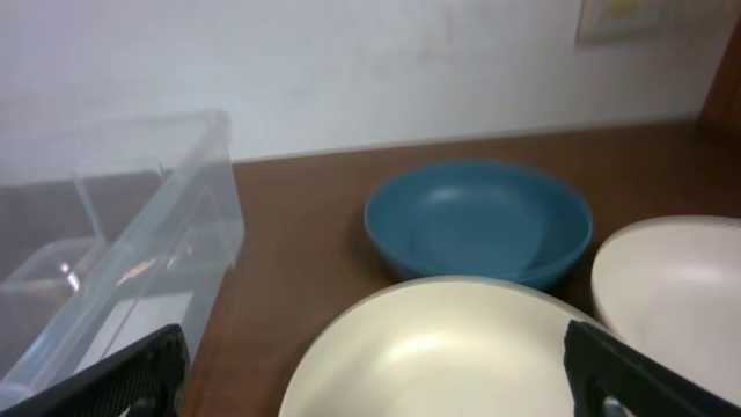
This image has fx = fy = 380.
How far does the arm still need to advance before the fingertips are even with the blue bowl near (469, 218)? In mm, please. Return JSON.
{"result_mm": 302}
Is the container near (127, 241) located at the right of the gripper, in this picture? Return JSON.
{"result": false}
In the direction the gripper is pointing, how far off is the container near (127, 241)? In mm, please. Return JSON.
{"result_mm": 104}
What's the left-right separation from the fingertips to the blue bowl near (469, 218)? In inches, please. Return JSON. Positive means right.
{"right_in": 4.4}
